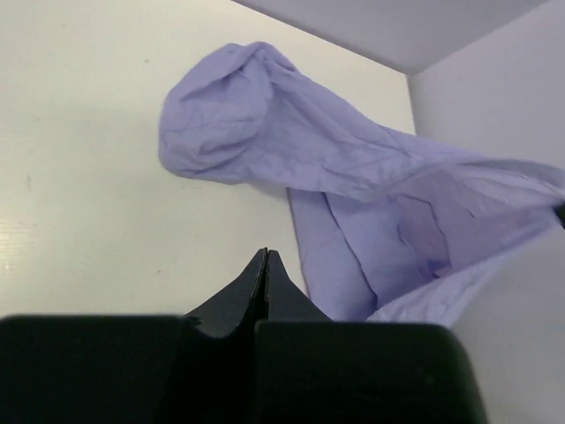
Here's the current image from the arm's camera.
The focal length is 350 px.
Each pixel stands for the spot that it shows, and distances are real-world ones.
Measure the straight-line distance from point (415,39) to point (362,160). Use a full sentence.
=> In the real scene, point (415,39) and point (362,160) are separated by 0.381 m, point to point.
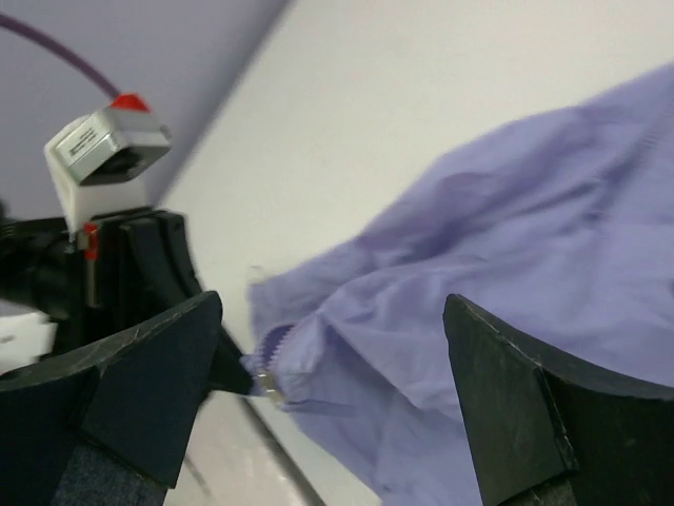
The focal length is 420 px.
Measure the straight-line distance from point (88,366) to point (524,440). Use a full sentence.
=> In the real scene, point (88,366) and point (524,440) are separated by 0.087 m, point to point.
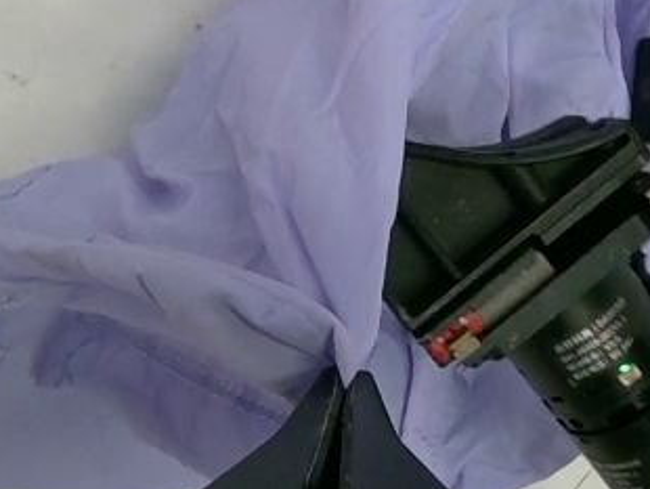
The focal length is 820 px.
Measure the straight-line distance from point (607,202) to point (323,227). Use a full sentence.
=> In the real scene, point (607,202) and point (323,227) are separated by 0.121 m, point to point.
